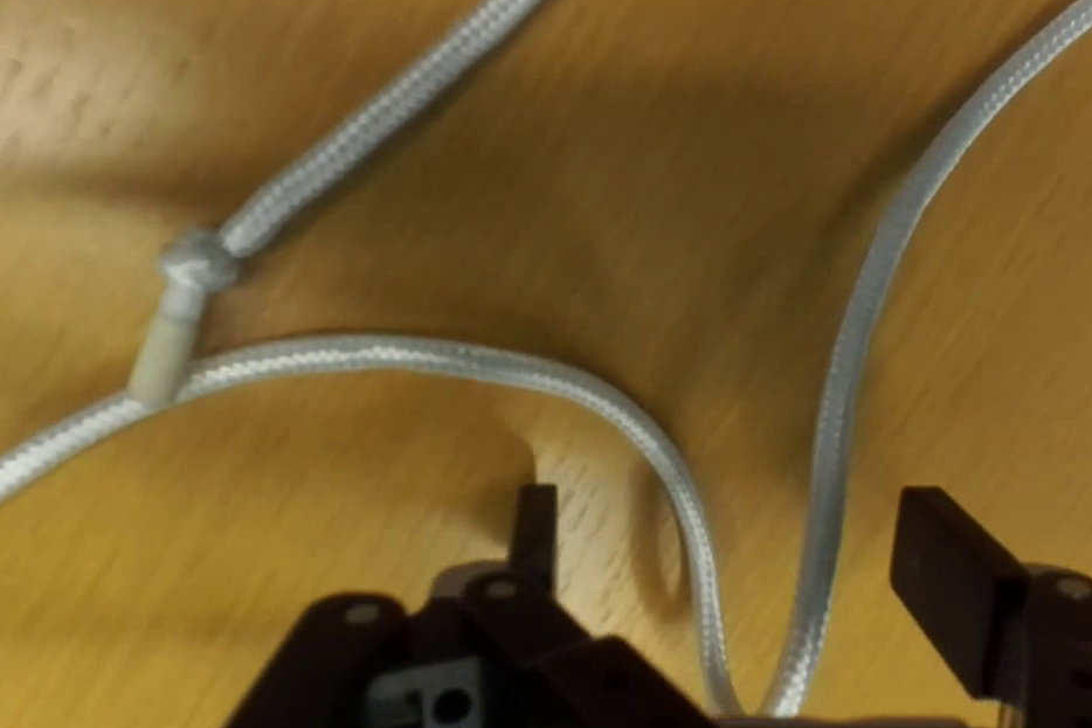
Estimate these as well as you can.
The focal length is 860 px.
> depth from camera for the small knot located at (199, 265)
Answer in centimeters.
14.4 centimeters
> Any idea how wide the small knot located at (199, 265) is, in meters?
0.010 meters
